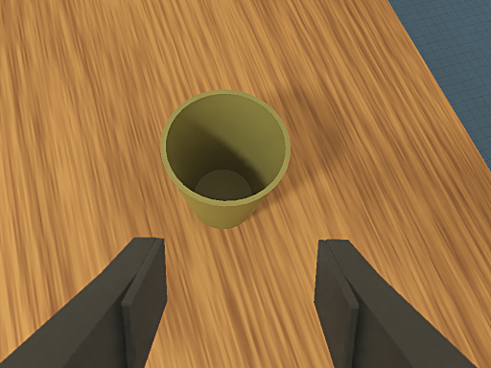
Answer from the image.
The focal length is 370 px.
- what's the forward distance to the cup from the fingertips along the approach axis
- 189 millimeters.
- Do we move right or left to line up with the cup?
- Left.
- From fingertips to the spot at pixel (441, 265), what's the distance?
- 252 millimeters.
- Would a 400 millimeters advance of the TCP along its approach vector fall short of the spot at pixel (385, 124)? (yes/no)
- No.
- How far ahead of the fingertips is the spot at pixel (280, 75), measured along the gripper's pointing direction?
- 272 millimeters.
